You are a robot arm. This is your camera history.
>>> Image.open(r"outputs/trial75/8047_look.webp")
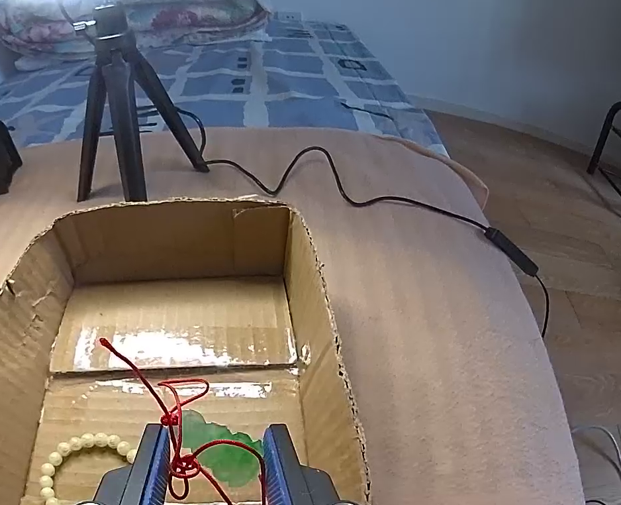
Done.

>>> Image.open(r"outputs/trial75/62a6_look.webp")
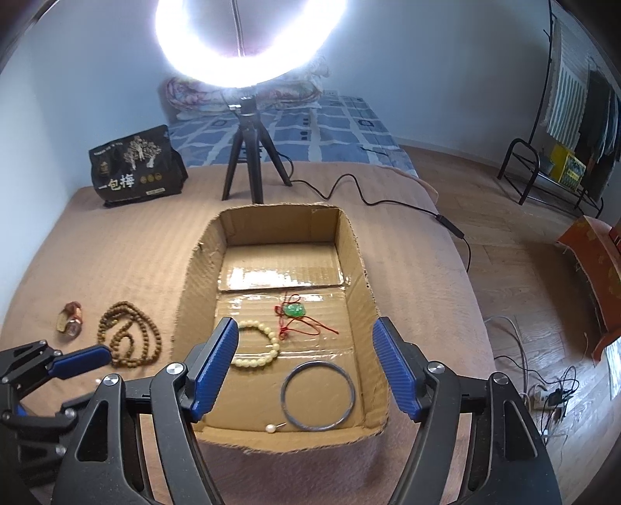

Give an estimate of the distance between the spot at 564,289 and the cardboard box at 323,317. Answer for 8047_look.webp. Close to 0.913 m.
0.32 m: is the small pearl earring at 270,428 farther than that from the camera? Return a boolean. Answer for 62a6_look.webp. false
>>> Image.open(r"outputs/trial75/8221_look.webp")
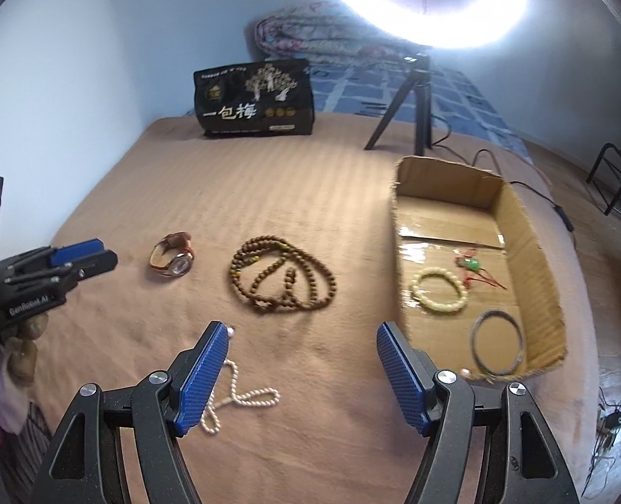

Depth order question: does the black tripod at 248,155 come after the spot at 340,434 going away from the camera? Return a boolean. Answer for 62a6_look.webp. true
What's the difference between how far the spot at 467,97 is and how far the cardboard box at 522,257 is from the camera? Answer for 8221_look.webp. by 0.481 m
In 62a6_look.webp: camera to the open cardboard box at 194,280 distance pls About 0.234 m from the camera.
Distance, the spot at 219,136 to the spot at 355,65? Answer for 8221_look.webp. I'd say 0.771 m.
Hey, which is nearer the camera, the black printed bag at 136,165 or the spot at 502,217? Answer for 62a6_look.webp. The black printed bag at 136,165, it seems.
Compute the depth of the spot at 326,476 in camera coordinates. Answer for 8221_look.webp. Roughly 0.158 m.
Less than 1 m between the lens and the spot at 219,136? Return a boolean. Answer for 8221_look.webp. true
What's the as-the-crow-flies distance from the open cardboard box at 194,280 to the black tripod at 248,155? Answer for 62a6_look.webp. Roughly 0.201 m.
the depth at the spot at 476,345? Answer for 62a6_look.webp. Looks like 0.236 m.
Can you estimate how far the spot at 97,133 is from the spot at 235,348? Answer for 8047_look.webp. 0.238 m or so.
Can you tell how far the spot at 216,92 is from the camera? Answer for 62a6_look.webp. I'd say 0.836 m.
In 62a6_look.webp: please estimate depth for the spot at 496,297 It's 0.644 m away.
